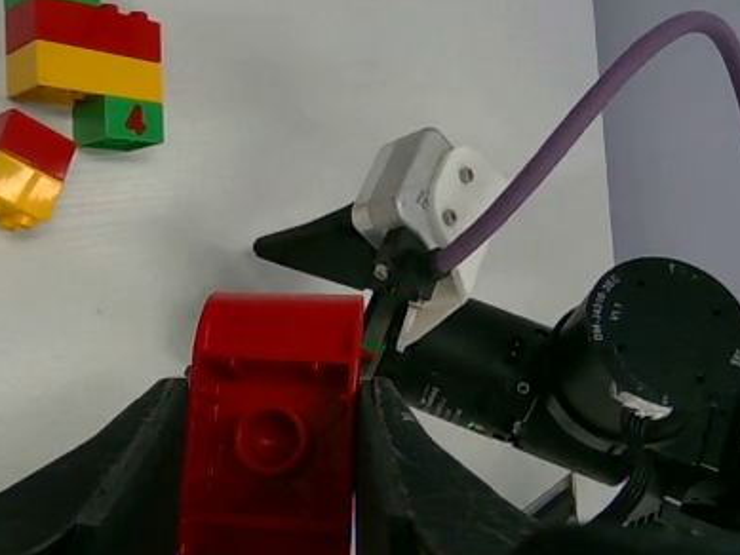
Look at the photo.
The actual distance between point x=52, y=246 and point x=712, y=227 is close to 66 cm.
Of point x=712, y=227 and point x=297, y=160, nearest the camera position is point x=297, y=160.
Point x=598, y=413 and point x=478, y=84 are 39 cm apart.
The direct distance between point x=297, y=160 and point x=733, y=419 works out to 27 cm.
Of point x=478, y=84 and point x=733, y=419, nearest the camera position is point x=733, y=419.
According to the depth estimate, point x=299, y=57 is 46 cm from the camera.
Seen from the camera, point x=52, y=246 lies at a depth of 34 cm.
